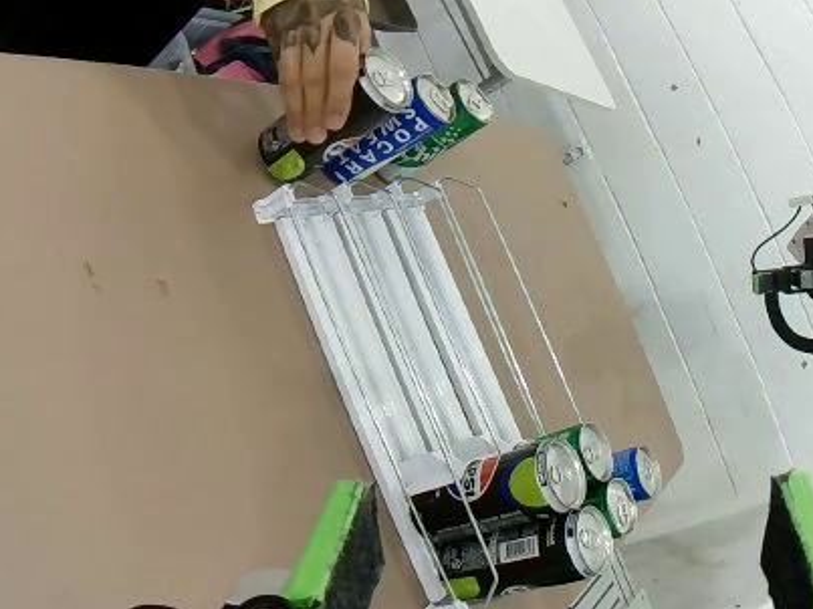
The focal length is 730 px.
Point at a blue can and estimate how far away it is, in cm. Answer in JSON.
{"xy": [352, 160], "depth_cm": 62.7}
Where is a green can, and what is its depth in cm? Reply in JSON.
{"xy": [473, 103], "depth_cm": 67.8}
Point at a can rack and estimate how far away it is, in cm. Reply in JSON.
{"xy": [406, 351], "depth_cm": 65.8}
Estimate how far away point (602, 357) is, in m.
1.003
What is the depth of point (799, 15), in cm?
184.0
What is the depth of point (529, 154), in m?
1.085
